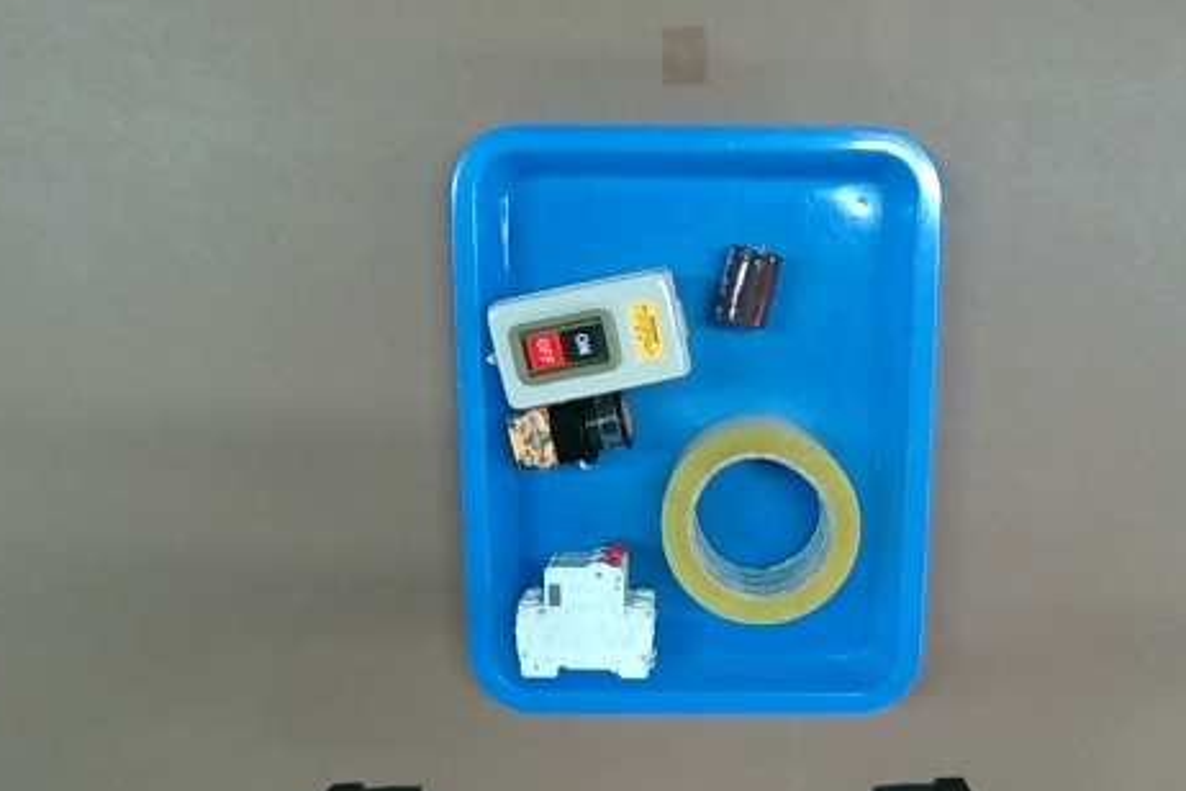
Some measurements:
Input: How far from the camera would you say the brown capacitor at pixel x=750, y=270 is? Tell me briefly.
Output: 21.4 inches.
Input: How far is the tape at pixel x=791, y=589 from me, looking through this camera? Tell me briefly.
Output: Somewhere near 22.0 inches.
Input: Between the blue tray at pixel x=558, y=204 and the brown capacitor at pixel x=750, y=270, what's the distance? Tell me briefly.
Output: Roughly 4.6 inches in a straight line.
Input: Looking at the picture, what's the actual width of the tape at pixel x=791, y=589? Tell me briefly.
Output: About 4.2 inches, judging by the image.
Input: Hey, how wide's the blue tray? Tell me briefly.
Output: Close to 10.3 inches.
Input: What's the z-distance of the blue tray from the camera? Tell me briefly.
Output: Roughly 22.0 inches from the viewpoint.
